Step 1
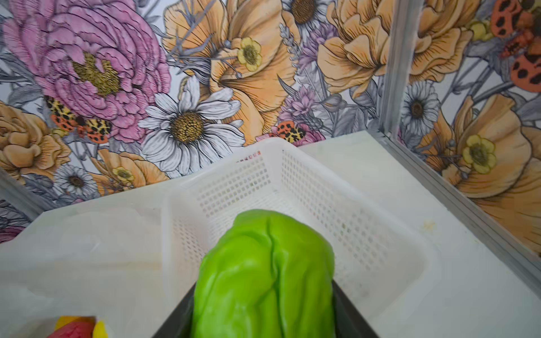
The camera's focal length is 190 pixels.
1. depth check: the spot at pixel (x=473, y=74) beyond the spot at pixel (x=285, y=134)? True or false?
false
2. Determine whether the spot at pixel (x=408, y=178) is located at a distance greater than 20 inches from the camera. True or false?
false
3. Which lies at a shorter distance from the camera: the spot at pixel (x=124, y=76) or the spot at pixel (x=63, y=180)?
the spot at pixel (x=124, y=76)
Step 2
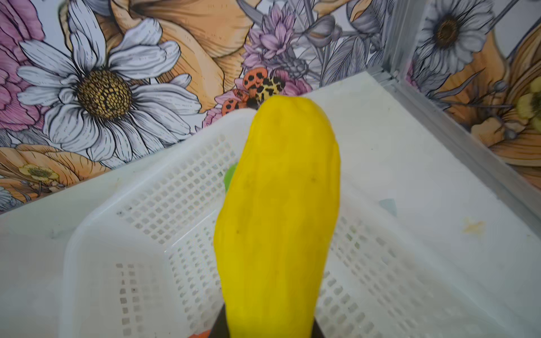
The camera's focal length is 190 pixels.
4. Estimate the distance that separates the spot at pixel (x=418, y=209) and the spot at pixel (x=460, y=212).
roughly 1.6 inches
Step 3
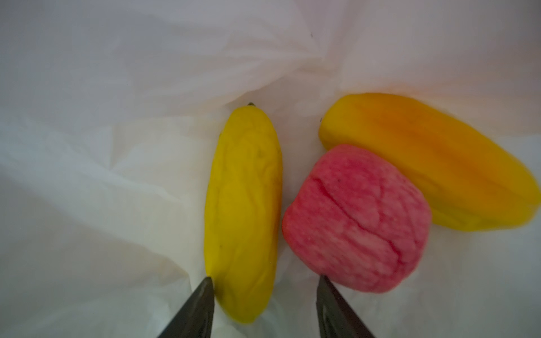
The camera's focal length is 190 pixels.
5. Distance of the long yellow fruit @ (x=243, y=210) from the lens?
roughly 4.1 inches
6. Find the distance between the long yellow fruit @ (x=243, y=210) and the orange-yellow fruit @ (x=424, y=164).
roughly 4.1 inches
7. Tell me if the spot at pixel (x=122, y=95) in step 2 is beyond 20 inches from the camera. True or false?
false
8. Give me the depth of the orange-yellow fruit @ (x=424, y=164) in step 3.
roughly 4.2 inches
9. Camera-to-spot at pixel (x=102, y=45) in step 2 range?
roughly 11.8 inches
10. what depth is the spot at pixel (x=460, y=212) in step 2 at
roughly 8.6 inches
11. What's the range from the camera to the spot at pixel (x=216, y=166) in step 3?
roughly 4.6 inches
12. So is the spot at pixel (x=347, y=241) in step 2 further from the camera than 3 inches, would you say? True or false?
true
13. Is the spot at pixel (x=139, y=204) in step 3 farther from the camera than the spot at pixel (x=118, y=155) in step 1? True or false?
false
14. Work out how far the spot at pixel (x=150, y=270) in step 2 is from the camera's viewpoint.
roughly 10.2 inches
